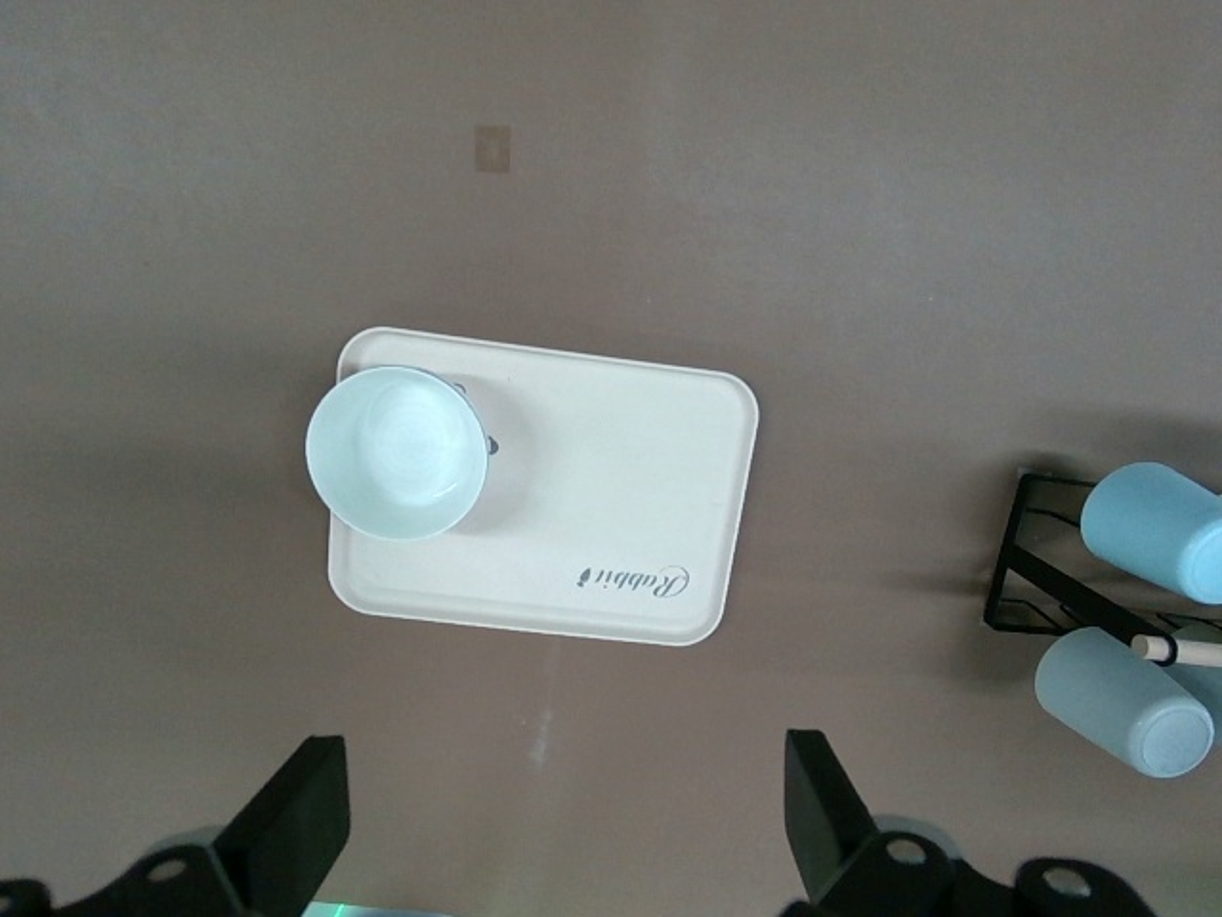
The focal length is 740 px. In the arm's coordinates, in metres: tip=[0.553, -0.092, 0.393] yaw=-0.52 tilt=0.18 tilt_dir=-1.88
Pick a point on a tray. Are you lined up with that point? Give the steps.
Tray: pixel (611, 495)
Where the gripper would land: (581, 409)
Gap right in the picture ≈ 0.021 m
Gap up in the picture ≈ -0.066 m
Picture right, in the arm's axes = (cos(yaw), sin(yaw)) = (cos(-0.52), sin(-0.52)) = (0.868, -0.497)
Picture up, in the arm's axes = (-sin(yaw), cos(yaw)) = (0.497, 0.868)
Move = gap right · picture right + gap up · picture up = 0.021 · (0.868, -0.497) + (-0.066) · (0.497, 0.868) = (-0.015, -0.068) m
Goal = tip + move = (0.553, -0.092) + (-0.015, -0.068) = (0.538, -0.160) m
Distance to move = √((-0.015)² + (-0.068)²) = 0.070 m
Lined up (within 0.02 m)? 0.070 ≥ 0.02, so no
